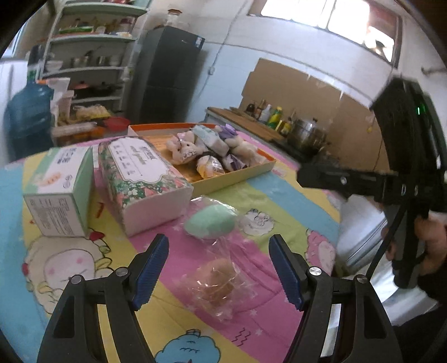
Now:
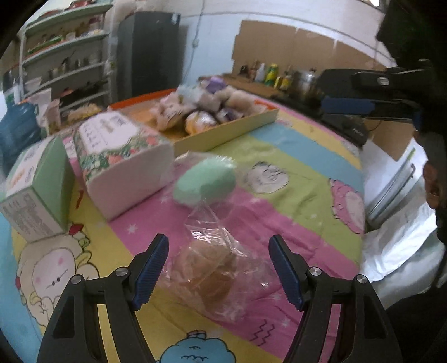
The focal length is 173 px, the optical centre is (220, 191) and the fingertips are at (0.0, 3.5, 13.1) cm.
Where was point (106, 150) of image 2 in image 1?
[142, 182]
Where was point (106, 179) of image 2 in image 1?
[141, 207]
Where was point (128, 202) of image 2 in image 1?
[147, 225]
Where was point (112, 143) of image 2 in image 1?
[146, 176]
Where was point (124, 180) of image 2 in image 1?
[152, 209]
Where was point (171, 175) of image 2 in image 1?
[185, 210]
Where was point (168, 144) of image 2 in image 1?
[190, 188]
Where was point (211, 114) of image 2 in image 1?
[219, 159]
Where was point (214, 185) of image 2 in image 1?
[219, 226]
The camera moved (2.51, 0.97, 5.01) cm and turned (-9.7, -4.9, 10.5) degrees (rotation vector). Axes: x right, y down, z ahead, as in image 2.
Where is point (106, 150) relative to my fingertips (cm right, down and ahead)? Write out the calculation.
In image 1: (142, 182)
Lens distortion: too large to triangulate
Depth ≈ 11.7 cm
Right of the camera ≈ -9.4 cm
Down from the camera ≈ -3.3 cm
Offset = (right, down, depth) − fingertips = (-9.4, -3.3, 11.7) − (0.0, 3.5, 13.1) = (-9.4, -6.8, -1.4) cm
Would the fingertips close on that exact spot? no
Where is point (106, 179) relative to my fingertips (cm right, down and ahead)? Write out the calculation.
In image 1: (141, 207)
Lens distortion: too large to triangulate
Depth ≈ 11.1 cm
Right of the camera ≈ -8.7 cm
Down from the camera ≈ -0.9 cm
Offset = (right, down, depth) − fingertips = (-8.7, -0.9, 11.1) − (0.0, 3.5, 13.1) = (-8.7, -4.4, -2.0) cm
Would the fingertips close on that exact spot? no
